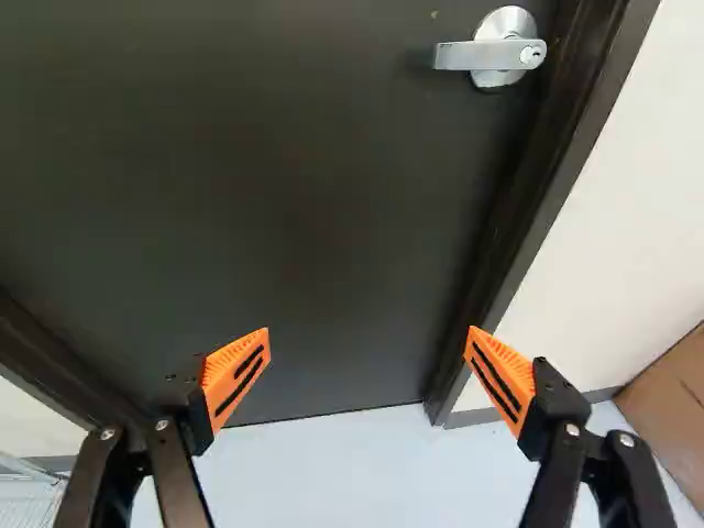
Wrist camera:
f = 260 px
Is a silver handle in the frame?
yes

